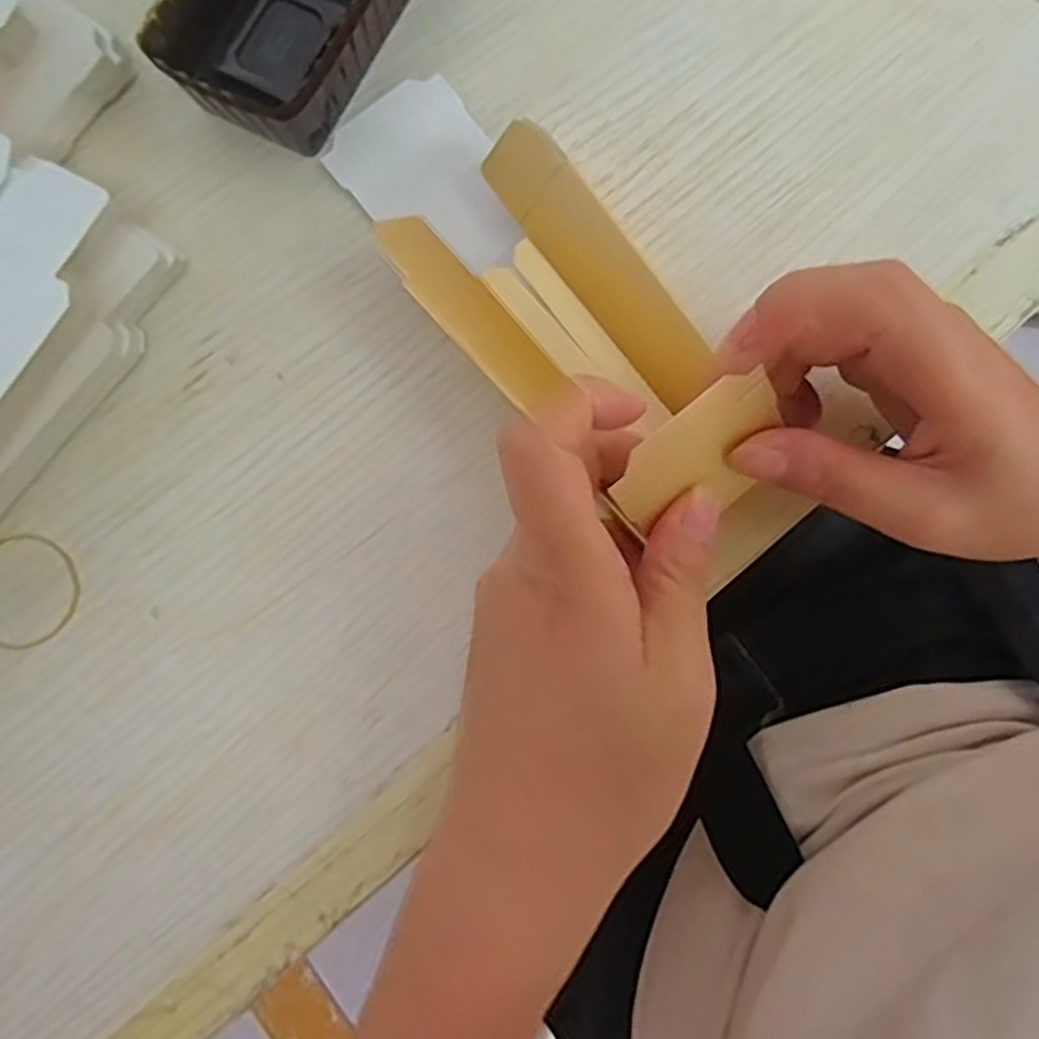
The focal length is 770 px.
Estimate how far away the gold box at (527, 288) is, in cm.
24.7
